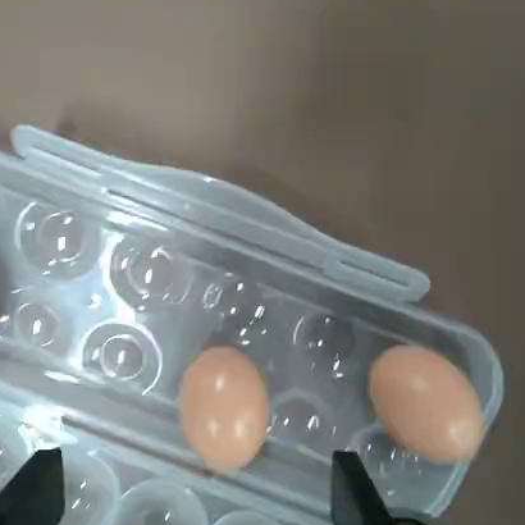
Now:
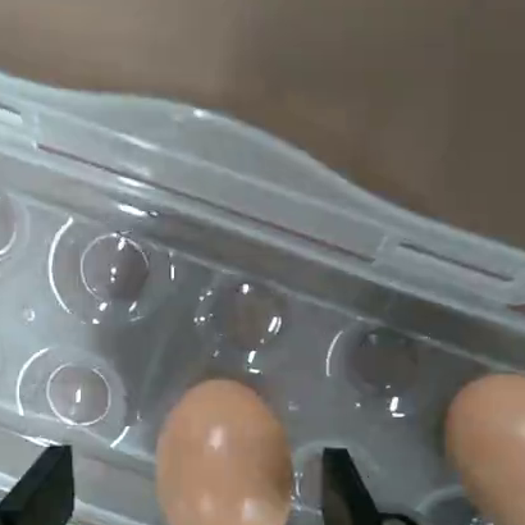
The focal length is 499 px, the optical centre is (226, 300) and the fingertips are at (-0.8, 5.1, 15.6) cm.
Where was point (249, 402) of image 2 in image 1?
[241, 363]
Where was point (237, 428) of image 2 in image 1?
[234, 381]
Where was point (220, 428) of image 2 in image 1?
[222, 381]
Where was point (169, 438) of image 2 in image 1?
[187, 385]
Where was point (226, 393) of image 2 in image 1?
[226, 357]
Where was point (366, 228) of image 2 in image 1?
[318, 251]
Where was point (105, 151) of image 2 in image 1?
[151, 197]
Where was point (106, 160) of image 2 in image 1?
[151, 202]
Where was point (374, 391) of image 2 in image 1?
[324, 356]
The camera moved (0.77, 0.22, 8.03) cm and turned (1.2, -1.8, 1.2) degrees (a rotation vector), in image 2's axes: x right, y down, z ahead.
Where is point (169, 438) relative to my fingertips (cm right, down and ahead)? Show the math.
Match in image 1: (187, 385)
Lens distortion: small
With the camera's turn undone = (187, 385) rotated by (-1.2, 1.8, -1.2) degrees = (205, 396)
Disparity in y = 396 - 438 = -42 px
Pixels from centre = 396 - 300 = 96 px
Depth = (focal length × move down - pixels from centre × move ahead) / disparity = (499 × 0.22 - 96 × 8.03) / (-42) = (109.78 - 770.88) / (-42) = -661.1 / (-42) = 15.7 cm
Right of the camera = (x - centre x) × depth / focal length = (169 - 226) × 15.7 / 499 = -1.8 cm
Down from the camera = (y - centre y) × depth / focal length = (438 - 300) × 15.7 / 499 = 4.3 cm
Offset = (right, down, depth) - fingertips = (-1.8, 4.3, 15.7) - (-0.8, 5.1, 15.6) = (-1.0, -0.8, 0.1) cm
Between the fingers? yes
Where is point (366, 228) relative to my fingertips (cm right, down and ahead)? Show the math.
Match in image 1: (318, 251)
Lens distortion: small
With the camera's turn undone = (318, 251) rotated by (-1.2, 1.8, -1.2) degrees = (333, 259)
Disparity in x = 333 - 366 = -33 px
Pixels from centre = 333 - 226 = 107 px
Depth = (focal length × move right - pixels from centre × move ahead) / disparity = (499 × 0.77 - 107 × 8.03) / (-33) = (384.23 - 859.21) / (-33) = -474.98 / (-33) = 14.4 cm
Right of the camera = (x - centre x) × depth / focal length = (366 - 226) × 14.4 / 499 = 4.0 cm
Down from the camera = (y - centre y) × depth / focal length = (228 - 300) × 14.4 / 499 = -2.1 cm
Offset = (right, down, depth) - fingertips = (4.0, -2.1, 14.4) - (-0.8, 5.1, 15.6) = (4.8, -7.2, -1.2) cm
Between the fingers? no
